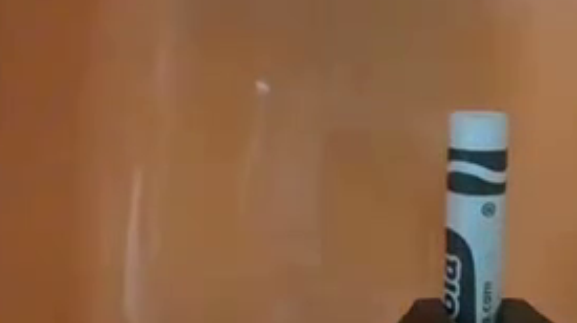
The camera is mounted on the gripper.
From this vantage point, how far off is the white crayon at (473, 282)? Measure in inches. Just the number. 3.8
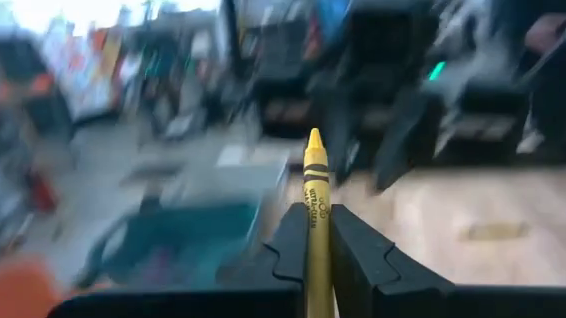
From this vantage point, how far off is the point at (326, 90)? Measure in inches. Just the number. 8.9
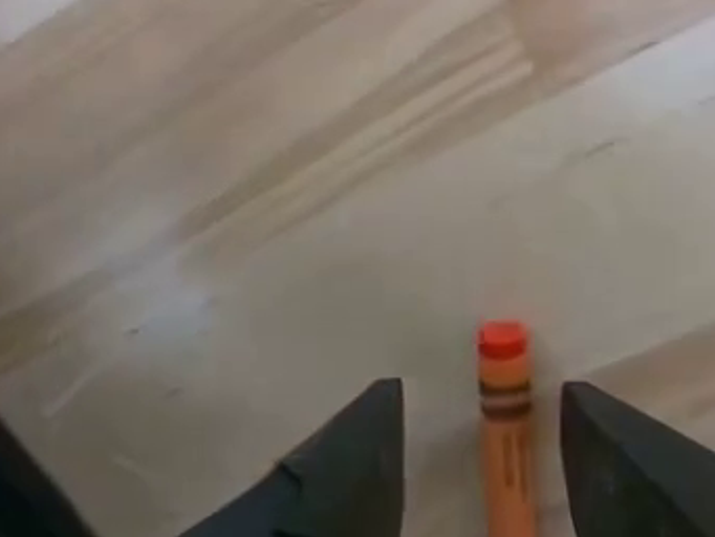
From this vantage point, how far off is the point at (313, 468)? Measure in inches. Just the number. 2.9
